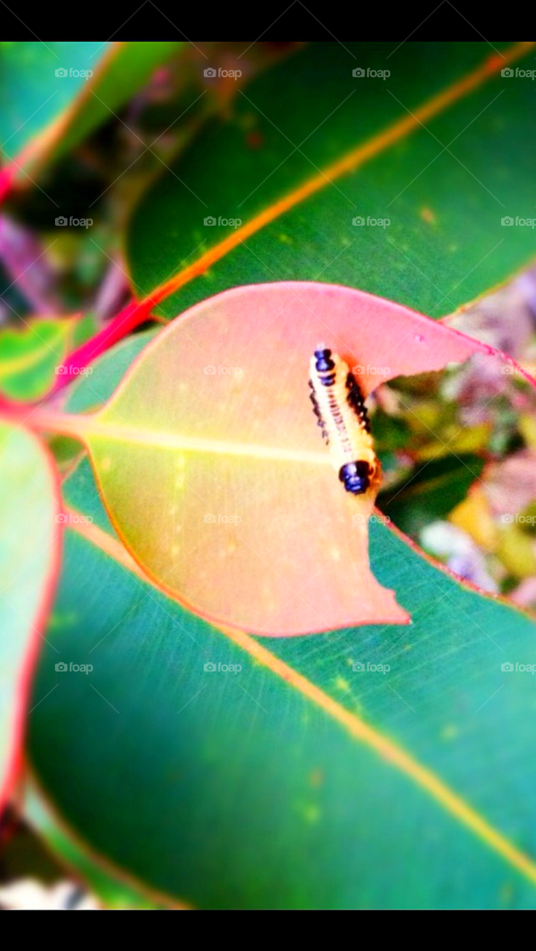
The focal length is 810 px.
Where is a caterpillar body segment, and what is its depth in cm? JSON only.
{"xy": [343, 421], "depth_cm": 10.1}
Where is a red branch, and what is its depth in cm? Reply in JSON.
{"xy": [104, 339], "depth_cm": 10.6}
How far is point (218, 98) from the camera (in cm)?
10.6
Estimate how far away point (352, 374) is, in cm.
10.4
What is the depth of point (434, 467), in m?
0.104
